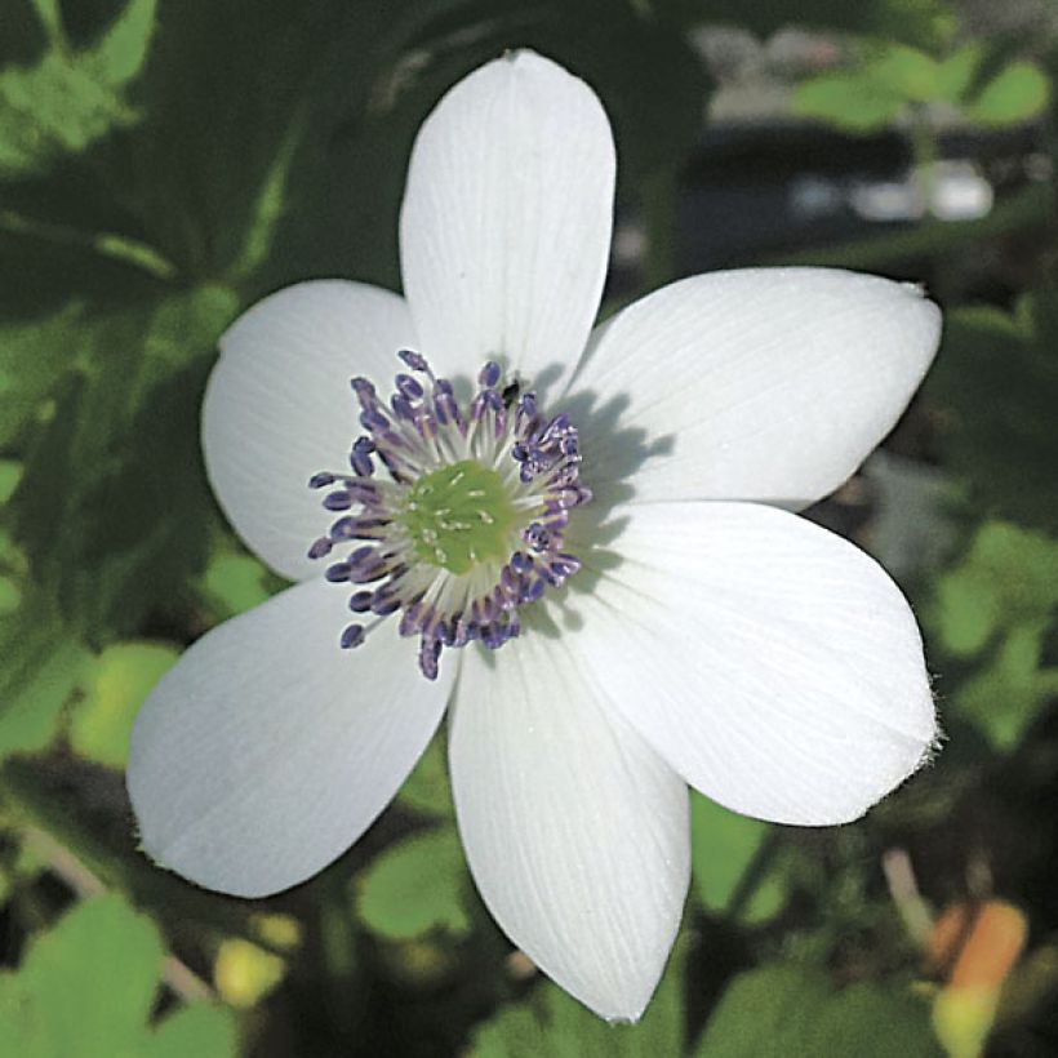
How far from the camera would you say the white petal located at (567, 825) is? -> ~10.1 centimetres
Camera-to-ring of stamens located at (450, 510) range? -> ~10.7 centimetres
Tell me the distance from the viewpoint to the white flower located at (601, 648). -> ~10.2 centimetres
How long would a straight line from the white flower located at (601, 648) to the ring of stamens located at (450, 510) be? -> ~1.1 centimetres
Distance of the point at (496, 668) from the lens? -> ~10.4 centimetres
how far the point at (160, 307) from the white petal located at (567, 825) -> ~4.2 centimetres
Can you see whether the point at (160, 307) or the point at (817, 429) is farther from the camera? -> the point at (160, 307)
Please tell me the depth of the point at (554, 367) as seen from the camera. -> ~10.4 centimetres
